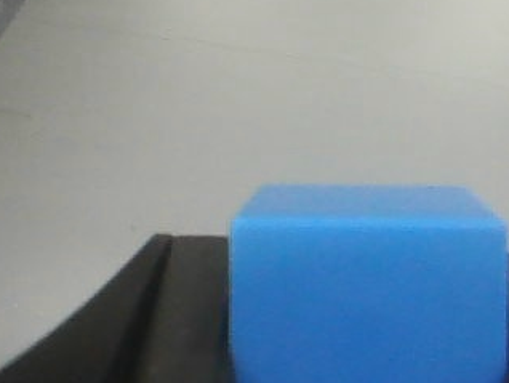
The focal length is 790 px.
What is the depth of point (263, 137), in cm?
146.1
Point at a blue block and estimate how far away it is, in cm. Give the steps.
Location: (372, 289)
Opposite edges: (231, 341), (506, 341)
Size in the image = 506 − 231 = 275 px
Physical size ≈ 4.0 cm
Depth = focal length × physical size ÷ size in the image = 790 × 4.0 ÷ 275 = 11.5 cm
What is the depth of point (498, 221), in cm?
10.9
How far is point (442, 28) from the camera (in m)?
1.735
